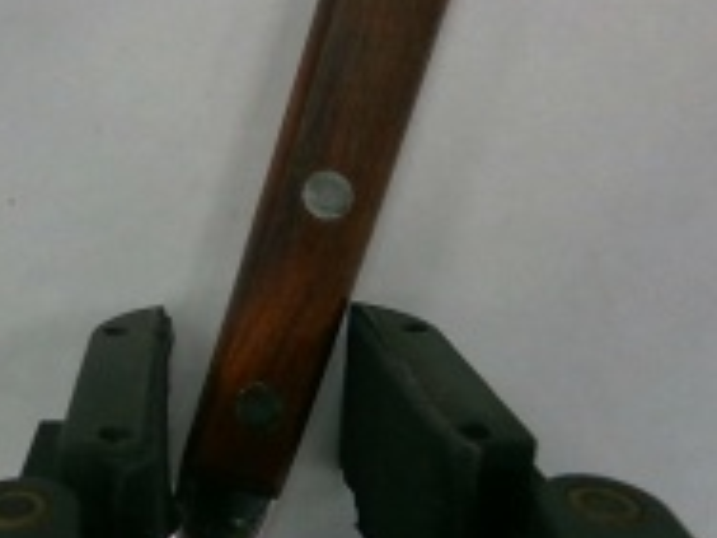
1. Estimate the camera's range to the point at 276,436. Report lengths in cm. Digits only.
9.9
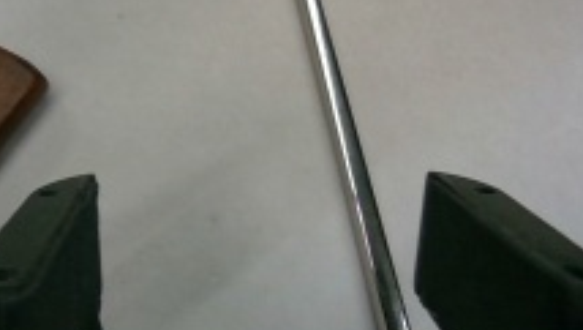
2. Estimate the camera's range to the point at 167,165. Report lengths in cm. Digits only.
14.2
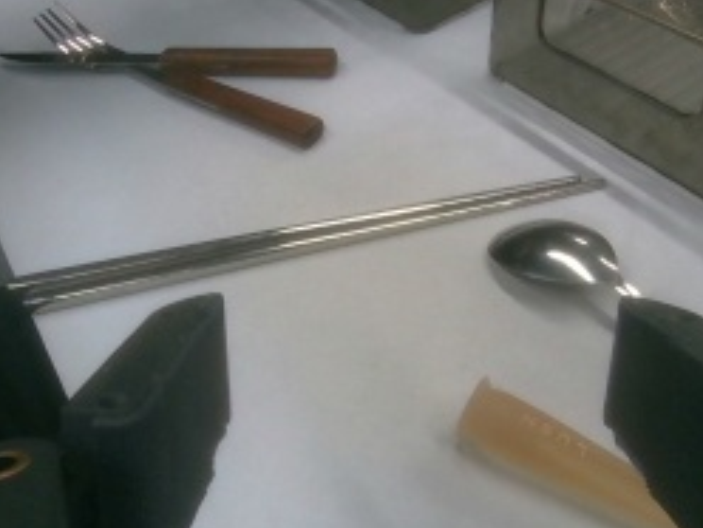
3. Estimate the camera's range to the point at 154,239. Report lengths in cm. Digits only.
26.6
